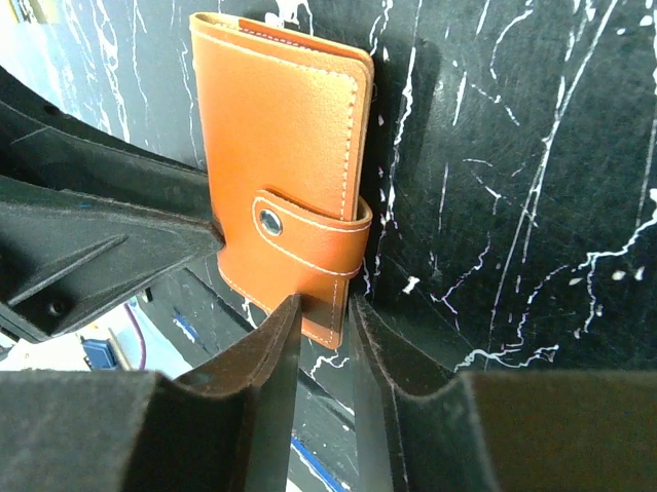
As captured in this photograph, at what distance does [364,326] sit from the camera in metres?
0.108

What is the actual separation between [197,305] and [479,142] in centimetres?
25.4

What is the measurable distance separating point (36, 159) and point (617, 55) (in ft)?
0.657

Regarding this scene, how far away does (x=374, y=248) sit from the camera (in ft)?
0.445

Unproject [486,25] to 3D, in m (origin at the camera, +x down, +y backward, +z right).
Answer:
(-0.047, -0.085, 0.033)

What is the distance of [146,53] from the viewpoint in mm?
200

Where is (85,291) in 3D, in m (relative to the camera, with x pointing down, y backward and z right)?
(0.019, -0.167, -0.102)

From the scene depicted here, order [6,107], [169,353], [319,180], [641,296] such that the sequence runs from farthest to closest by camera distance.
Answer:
[169,353], [6,107], [319,180], [641,296]

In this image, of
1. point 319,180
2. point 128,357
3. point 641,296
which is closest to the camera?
point 641,296

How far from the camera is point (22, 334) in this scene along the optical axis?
16.0cm

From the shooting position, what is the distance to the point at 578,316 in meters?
0.095

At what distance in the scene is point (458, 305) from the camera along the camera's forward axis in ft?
0.392

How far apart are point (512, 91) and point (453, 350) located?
0.078 meters

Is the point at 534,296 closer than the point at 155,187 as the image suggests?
Yes

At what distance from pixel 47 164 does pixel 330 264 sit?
0.135m

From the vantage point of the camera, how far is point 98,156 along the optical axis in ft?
0.562

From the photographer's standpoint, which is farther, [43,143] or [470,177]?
[43,143]

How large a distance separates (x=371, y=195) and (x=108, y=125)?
239 mm

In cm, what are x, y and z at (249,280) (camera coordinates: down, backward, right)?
(1.5, -16.9, -3.3)

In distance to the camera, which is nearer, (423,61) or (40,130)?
(423,61)

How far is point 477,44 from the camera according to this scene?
88 millimetres

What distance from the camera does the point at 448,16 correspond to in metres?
0.090

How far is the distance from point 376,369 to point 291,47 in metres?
0.080
